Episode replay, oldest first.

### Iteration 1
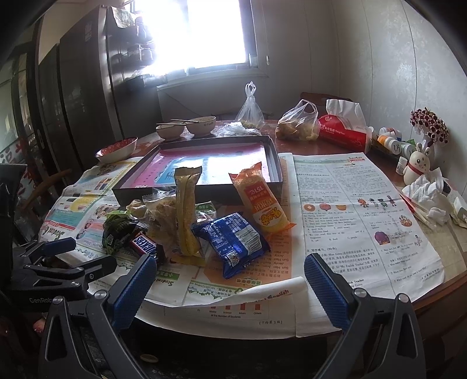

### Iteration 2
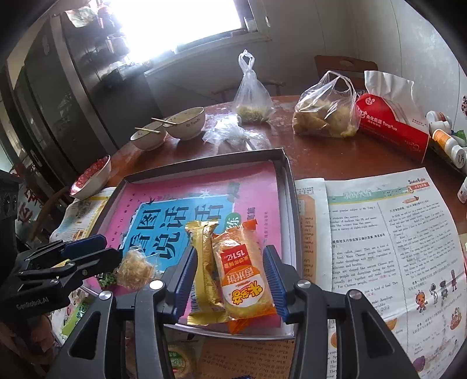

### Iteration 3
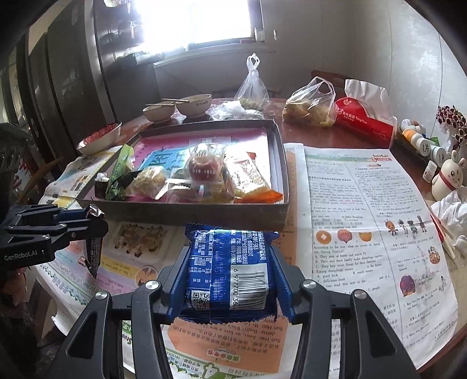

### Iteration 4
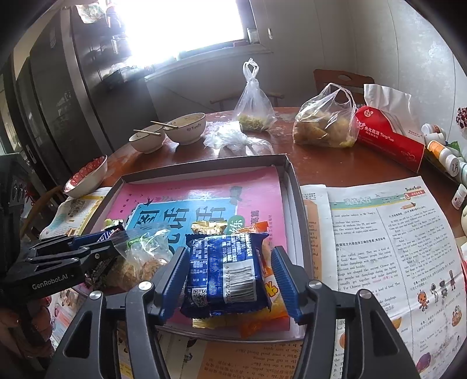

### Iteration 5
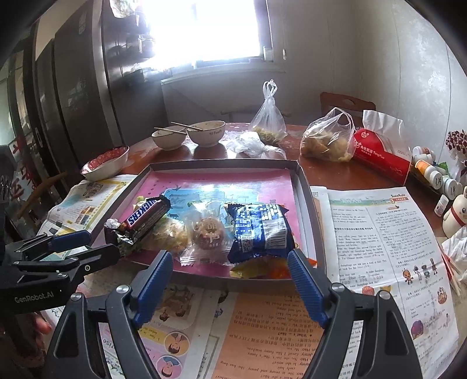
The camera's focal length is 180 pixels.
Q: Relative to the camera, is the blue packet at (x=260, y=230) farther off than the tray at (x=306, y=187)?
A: no
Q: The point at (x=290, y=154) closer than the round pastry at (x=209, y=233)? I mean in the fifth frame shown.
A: no
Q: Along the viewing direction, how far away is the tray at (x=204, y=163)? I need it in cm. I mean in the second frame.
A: 27.5
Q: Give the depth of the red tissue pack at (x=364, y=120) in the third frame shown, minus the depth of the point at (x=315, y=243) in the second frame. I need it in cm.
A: 13.5
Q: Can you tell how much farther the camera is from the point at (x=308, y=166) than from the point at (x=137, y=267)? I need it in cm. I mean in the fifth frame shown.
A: 19.4
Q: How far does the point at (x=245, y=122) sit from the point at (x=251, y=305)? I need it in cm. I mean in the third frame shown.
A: 32.0
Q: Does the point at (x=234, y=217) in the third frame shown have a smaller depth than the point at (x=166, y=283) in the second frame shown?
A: no
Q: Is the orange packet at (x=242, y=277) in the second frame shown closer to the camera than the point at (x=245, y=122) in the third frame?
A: yes
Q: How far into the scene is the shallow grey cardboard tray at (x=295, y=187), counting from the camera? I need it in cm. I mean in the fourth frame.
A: 19.9
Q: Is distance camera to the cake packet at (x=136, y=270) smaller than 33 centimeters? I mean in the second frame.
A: yes
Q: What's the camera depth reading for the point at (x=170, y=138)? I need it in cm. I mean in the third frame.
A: 35.6
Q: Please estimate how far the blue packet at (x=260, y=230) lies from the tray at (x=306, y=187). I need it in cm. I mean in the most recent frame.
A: 12.9
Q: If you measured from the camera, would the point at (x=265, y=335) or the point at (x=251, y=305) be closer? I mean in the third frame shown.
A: point at (x=251, y=305)
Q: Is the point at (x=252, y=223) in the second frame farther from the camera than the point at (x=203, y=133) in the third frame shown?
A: no
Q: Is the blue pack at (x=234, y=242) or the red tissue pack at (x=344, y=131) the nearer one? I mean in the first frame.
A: blue pack
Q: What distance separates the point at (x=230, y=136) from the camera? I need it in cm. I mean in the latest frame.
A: 55.8
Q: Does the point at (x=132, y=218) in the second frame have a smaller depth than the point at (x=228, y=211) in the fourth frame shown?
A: no
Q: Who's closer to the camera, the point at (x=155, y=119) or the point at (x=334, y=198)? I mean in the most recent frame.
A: point at (x=334, y=198)
